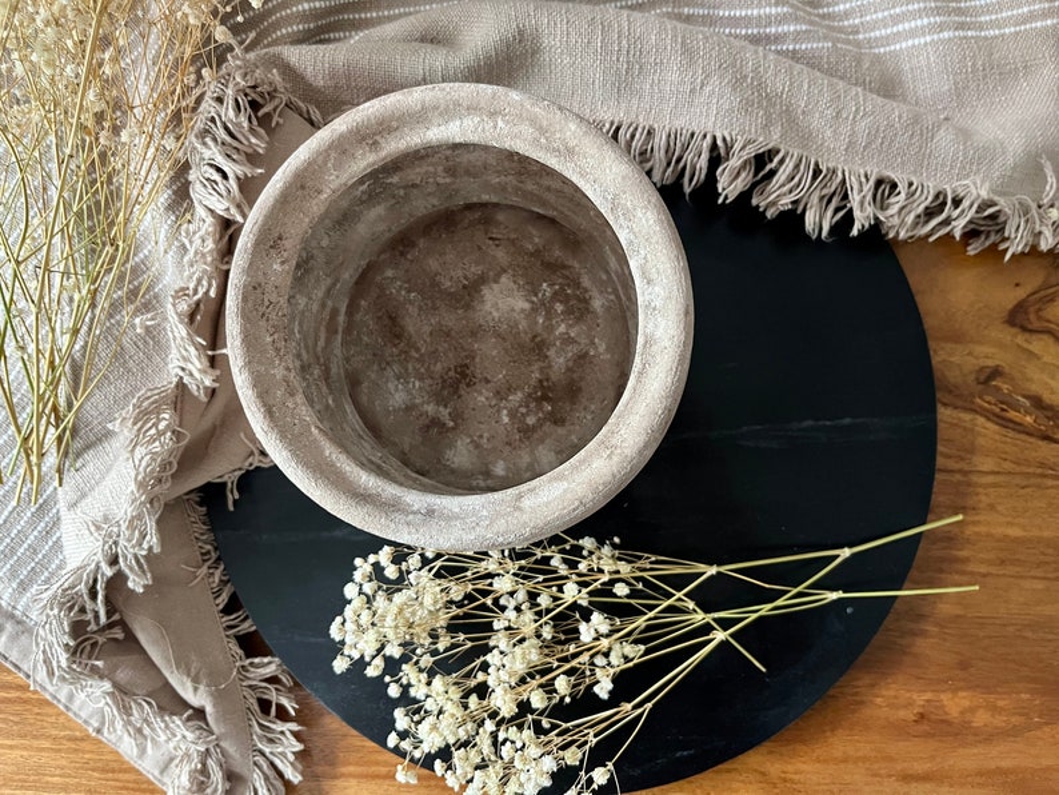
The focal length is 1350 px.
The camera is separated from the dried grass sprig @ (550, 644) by 24.1 in.
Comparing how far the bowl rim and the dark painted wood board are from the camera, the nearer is the bowl rim.
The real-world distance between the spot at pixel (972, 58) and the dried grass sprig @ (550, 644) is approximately 13.5 in.
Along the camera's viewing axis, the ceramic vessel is 24.1 in out.
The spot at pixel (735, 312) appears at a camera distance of 24.9 in.
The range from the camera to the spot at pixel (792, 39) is 25.4 in.
